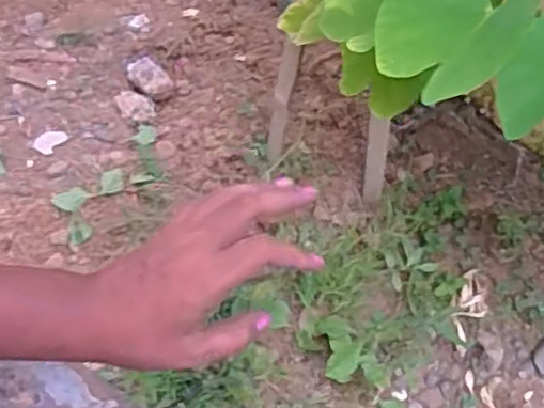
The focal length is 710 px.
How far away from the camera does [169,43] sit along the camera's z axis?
67.0 cm

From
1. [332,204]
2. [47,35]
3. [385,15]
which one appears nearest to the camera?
[385,15]

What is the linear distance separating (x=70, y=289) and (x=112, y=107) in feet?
0.96

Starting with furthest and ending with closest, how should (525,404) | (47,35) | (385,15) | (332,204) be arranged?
(47,35)
(332,204)
(525,404)
(385,15)

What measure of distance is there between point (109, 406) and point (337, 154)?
0.857 ft

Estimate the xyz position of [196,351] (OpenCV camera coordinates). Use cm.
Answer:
(-4.0, 7.9, 38.7)

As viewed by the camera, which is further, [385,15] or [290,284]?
[290,284]

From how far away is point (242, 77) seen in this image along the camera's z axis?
616 millimetres

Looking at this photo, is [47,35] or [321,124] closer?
[321,124]

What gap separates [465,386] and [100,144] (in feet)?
1.20

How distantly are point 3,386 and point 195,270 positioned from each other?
0.780 feet

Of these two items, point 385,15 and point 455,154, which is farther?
point 455,154

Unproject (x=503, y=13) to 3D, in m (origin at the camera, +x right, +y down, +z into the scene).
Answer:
(0.118, -0.097, 0.349)

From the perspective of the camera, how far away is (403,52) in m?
0.35

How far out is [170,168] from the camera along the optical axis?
618mm

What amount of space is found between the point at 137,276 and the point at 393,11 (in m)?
0.19

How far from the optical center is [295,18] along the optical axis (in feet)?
1.48

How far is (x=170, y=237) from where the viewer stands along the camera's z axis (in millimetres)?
397

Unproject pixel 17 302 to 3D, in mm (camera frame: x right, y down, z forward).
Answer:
(-125, 49, 365)

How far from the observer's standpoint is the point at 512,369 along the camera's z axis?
540 mm

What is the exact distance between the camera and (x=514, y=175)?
0.58m

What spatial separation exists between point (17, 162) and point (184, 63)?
0.559ft

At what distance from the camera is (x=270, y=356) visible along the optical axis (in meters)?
0.55
